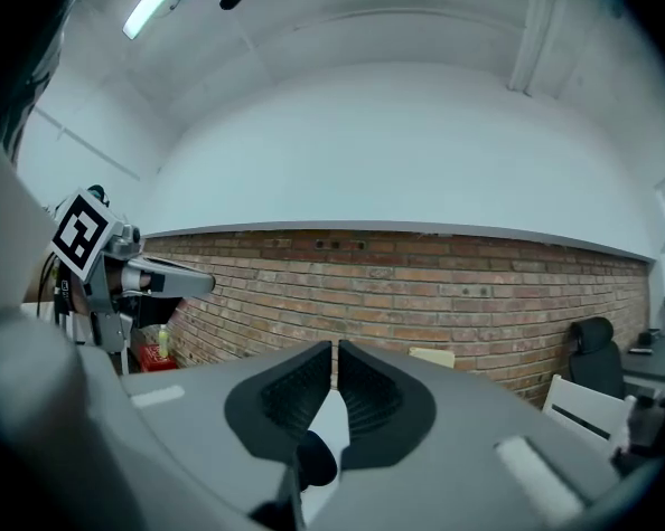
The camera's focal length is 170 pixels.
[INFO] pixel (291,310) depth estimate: 0.75m
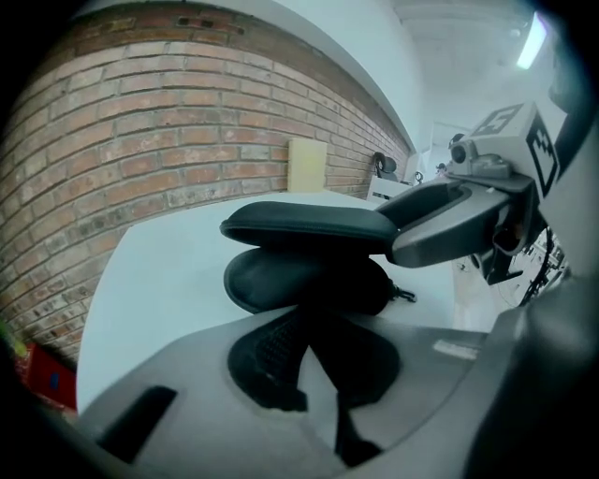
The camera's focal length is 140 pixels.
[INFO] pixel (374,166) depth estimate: 1.15m
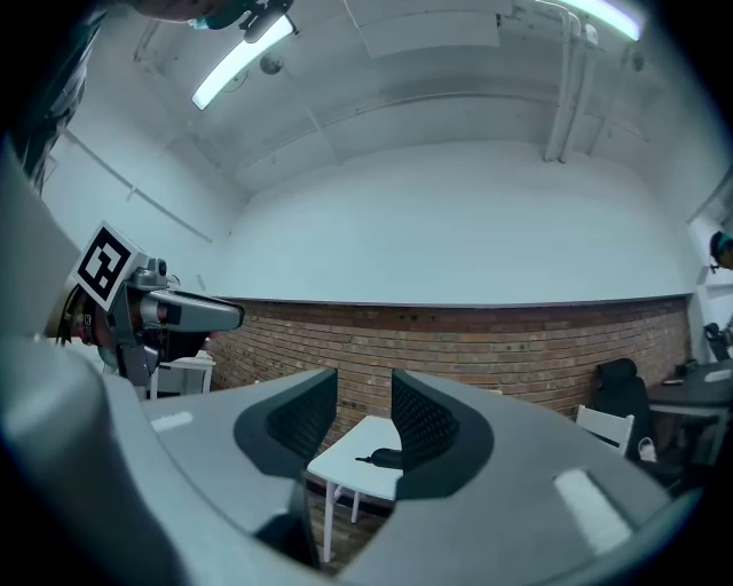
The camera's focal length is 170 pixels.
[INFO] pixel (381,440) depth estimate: 0.63m
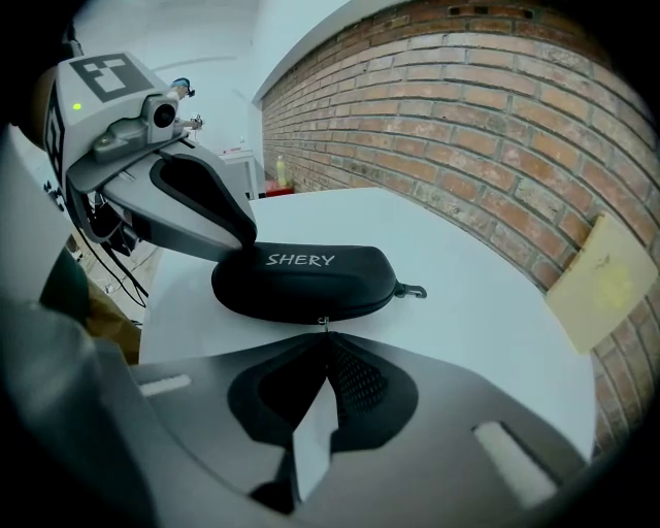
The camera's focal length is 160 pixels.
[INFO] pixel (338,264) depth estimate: 0.12m
